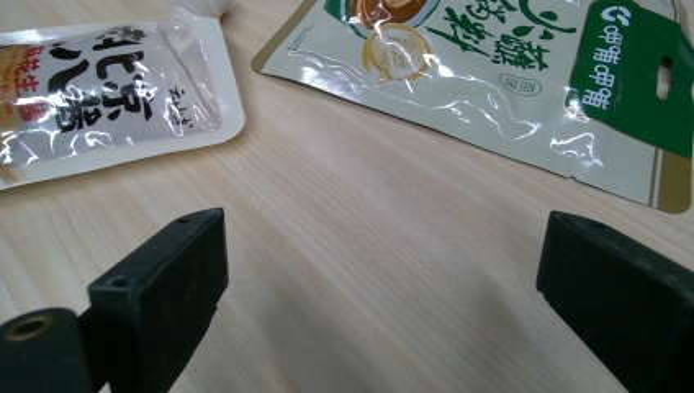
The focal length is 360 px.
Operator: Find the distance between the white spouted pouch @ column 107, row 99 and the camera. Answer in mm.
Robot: About 137 mm.
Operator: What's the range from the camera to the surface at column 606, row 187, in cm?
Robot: The surface at column 606, row 187 sits about 12.9 cm away.
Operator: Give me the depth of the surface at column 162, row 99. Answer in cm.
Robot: Estimated at 14.0 cm.
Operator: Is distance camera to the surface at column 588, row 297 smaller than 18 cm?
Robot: yes
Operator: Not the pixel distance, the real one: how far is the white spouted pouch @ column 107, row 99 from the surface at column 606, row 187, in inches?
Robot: 7.5 in
